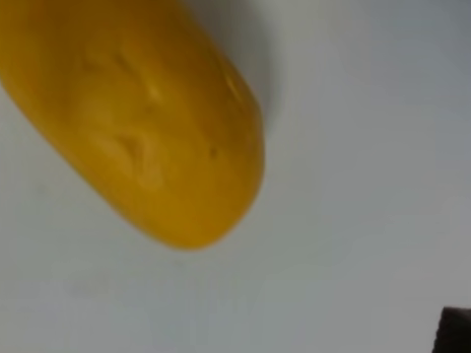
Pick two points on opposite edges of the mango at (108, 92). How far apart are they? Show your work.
Actual size ≈ 5.3 cm
Opposite edges: (47, 138), (199, 25)
Size in pixels = √((199 − 47)² + (138 − 25)²) = 189 px
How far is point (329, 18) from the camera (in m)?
0.205
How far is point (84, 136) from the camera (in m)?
0.162
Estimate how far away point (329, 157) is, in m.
0.231
